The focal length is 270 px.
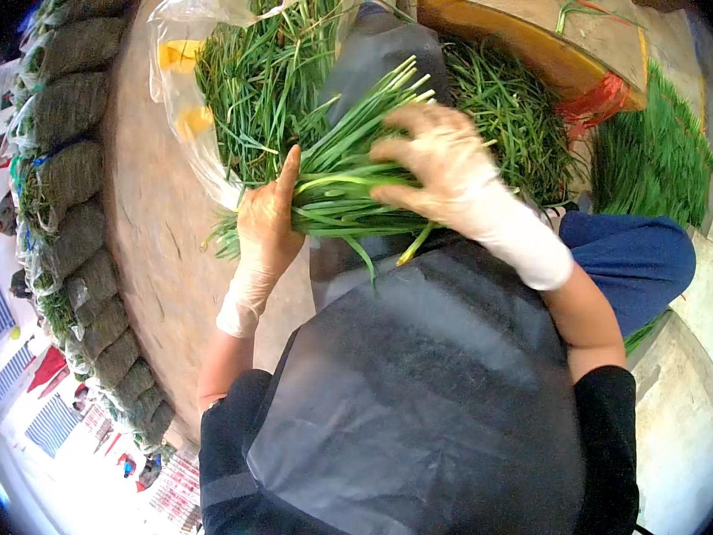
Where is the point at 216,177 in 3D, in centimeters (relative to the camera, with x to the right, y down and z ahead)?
(-30.4, -19.5, 51.6)

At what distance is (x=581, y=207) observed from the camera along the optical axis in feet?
1.940

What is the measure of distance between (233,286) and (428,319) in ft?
0.781

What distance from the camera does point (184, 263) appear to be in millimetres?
1034

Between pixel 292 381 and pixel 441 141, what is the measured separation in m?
0.239

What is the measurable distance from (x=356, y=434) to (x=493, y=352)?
0.134 m

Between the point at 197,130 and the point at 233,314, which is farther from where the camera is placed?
the point at 197,130

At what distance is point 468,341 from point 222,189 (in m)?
0.552

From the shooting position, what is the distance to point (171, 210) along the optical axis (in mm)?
957

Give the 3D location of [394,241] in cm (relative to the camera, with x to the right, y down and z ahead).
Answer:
(5.1, -3.4, 36.2)

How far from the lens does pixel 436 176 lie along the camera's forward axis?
8.19 inches

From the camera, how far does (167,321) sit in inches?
50.54

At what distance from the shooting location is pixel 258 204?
29.3 cm

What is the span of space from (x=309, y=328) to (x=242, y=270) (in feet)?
0.386

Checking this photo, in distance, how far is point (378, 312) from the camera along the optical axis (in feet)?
0.914

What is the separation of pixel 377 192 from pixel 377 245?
0.112m

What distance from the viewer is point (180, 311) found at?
1193 millimetres

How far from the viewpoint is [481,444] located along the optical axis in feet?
0.472

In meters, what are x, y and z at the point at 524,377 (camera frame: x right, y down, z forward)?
(0.138, 0.090, 0.181)
